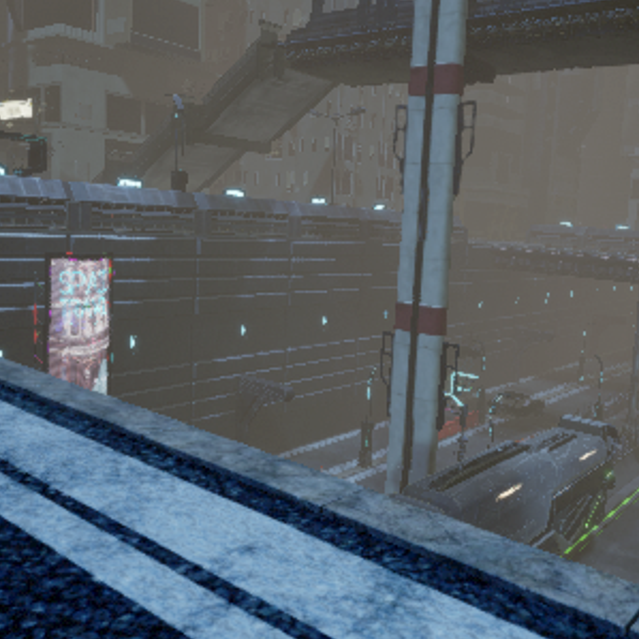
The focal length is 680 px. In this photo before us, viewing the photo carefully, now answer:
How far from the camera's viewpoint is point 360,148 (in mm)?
63854

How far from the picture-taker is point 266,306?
3722cm

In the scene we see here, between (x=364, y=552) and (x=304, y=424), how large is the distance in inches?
1525

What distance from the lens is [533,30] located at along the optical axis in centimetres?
2326

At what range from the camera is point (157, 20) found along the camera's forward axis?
162 ft

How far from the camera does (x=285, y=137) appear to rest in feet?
213

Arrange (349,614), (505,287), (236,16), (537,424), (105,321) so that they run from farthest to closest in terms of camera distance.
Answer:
(236,16) > (505,287) > (537,424) > (105,321) > (349,614)

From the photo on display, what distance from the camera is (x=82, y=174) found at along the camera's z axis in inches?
1968

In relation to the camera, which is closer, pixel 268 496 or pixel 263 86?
pixel 268 496

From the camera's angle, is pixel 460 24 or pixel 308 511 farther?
pixel 460 24

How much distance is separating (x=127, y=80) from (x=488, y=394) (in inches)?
1414

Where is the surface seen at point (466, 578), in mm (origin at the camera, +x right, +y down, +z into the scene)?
(515, 876, 2316)

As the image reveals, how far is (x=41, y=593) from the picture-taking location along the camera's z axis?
2.24 metres

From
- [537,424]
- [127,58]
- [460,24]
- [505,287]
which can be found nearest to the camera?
[460,24]

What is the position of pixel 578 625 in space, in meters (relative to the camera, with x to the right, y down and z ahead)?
(0.80, 0.93, 2.03)

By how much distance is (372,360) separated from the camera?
4427 cm

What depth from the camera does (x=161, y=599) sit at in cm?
219

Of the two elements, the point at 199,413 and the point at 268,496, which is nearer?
the point at 268,496

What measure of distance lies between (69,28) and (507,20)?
113 feet

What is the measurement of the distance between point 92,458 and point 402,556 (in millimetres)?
1639

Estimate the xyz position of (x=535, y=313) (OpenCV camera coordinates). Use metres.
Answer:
(20.03, -0.67, 60.45)

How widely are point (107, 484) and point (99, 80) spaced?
5178 cm

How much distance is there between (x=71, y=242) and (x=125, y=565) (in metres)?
28.9
